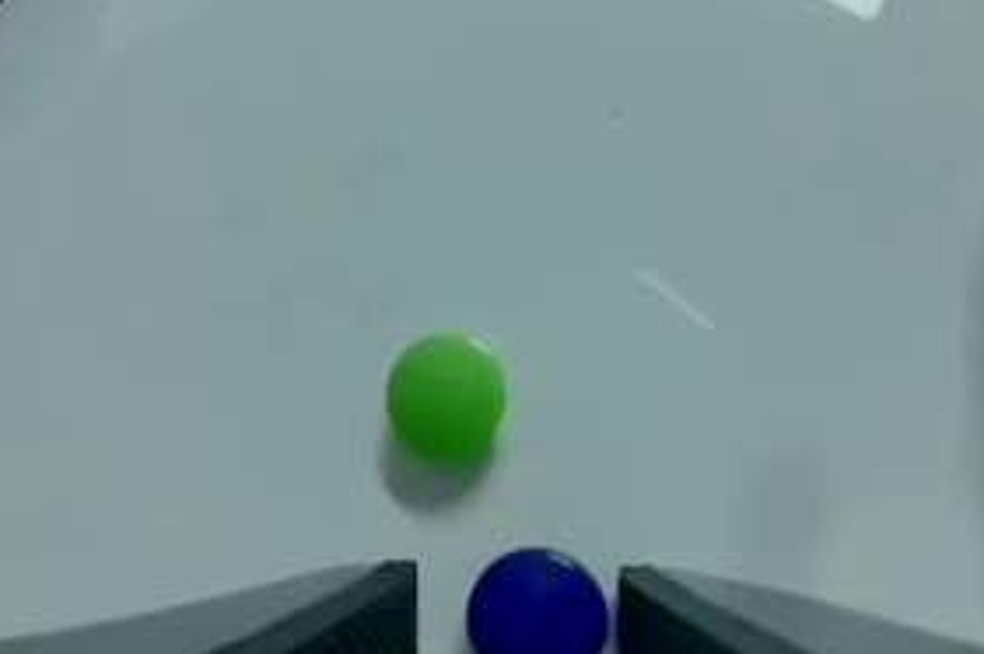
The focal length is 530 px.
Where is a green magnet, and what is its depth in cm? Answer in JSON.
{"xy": [446, 400], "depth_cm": 11.9}
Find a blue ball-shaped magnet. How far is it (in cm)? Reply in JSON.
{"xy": [541, 620], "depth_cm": 9.2}
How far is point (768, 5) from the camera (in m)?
0.145
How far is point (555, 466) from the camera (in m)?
0.117
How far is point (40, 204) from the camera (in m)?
0.219
